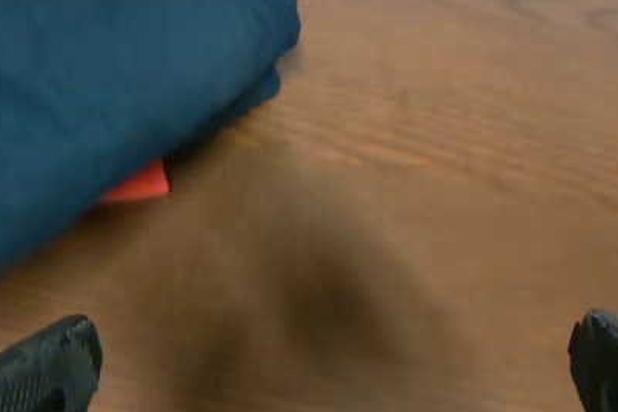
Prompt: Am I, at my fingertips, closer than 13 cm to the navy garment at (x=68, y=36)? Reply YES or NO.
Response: NO

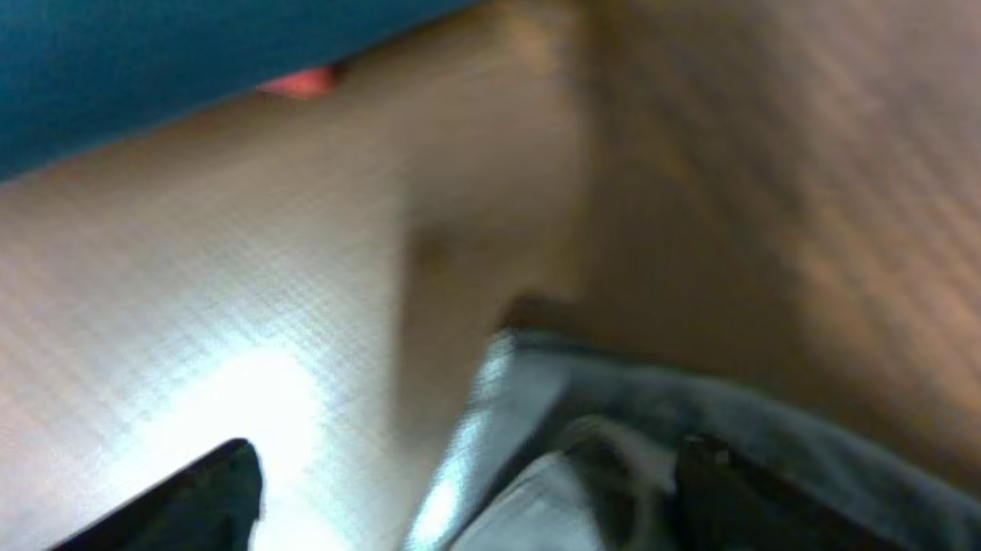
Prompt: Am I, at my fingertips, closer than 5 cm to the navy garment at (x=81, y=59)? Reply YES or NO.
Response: NO

